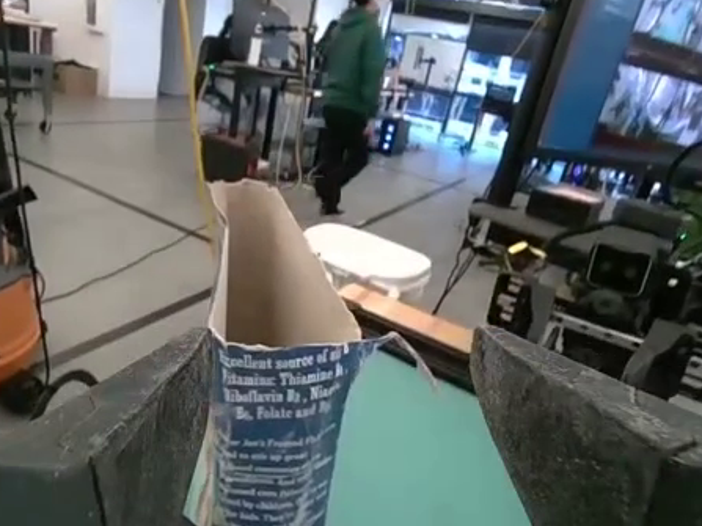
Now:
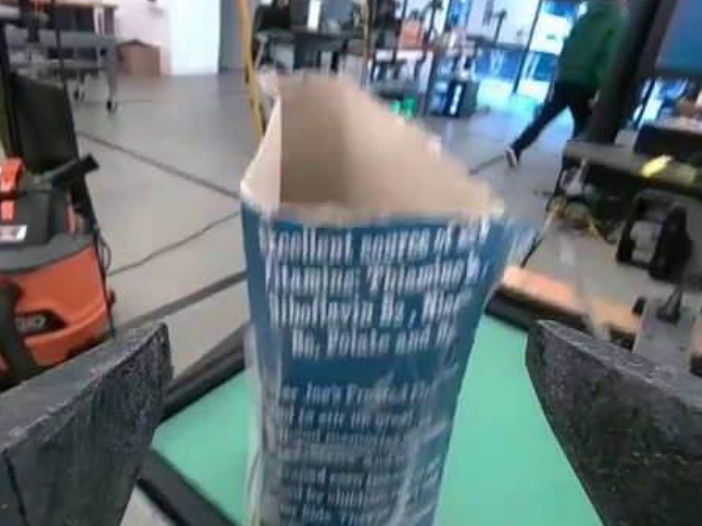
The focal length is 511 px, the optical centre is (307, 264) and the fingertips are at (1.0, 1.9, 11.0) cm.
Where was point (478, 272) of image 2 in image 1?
[342, 374]
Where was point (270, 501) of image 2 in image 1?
[220, 509]
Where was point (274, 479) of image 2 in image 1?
[222, 495]
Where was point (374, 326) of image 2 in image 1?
[283, 405]
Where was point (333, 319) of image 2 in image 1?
[260, 402]
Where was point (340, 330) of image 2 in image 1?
[264, 408]
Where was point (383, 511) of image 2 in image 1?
[290, 514]
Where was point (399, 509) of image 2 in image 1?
[301, 513]
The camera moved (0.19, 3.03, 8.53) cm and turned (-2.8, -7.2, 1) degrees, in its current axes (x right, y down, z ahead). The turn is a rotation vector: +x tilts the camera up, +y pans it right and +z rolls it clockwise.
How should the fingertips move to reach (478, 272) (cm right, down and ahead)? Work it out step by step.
Match in image 1: (342, 374)
Lens distortion: small
Corrected for the turn = (342, 374) rotated by (2.8, 7.2, -1) degrees = (409, 349)
Shift in y = 349 - 272 = 77 px
Pixels from centre = 349 - 264 = 85 px
Depth = (focal length * move down - pixels from centre * move ahead) / shift = (511 * 3.03 - 85 * 8.53) / 77 = (1548.33 - 725.05) / 77 = 823.28 / 77 = 10.7 cm
Right of the camera = (x - centre x) * depth / focal length = (478 - 307) * 10.7 / 511 = 3.6 cm
Down from the camera = (y - centre y) * depth / focal length = (272 - 264) * 10.7 / 511 = 0.2 cm
Offset = (right, down, depth) - fingertips = (3.6, 0.2, 10.7) - (1.0, 1.9, 11.0) = (2.6, -1.7, -0.3) cm
Would the fingertips close on that exact spot? maybe
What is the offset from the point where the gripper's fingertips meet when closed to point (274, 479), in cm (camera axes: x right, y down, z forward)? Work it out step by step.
Match in image 1: (222, 495)
Lens distortion: small
Corrected for the turn = (222, 495) rotated by (2.8, 7.2, -1) degrees = (292, 464)
Shift in x = 292 - 274 = 18 px
Pixels from centre = 292 - 307 = -15 px
Depth = (focal length * move right - pixels from centre * move ahead) / shift = (511 * 0.19 - (-15) * 8.53) / 18 = (97.09 - (-127.95)) / 18 = 225.04 / 18 = 12.5 cm
Right of the camera = (x - centre x) * depth / focal length = (274 - 307) * 12.5 / 511 = -0.8 cm
Down from the camera = (y - centre y) * depth / focal length = (479 - 264) * 12.5 / 511 = 5.3 cm
Offset = (right, down, depth) - fingertips = (-0.8, 5.3, 12.5) - (1.0, 1.9, 11.0) = (-1.8, 3.4, 1.5) cm
Would the fingertips close on that exact spot? no
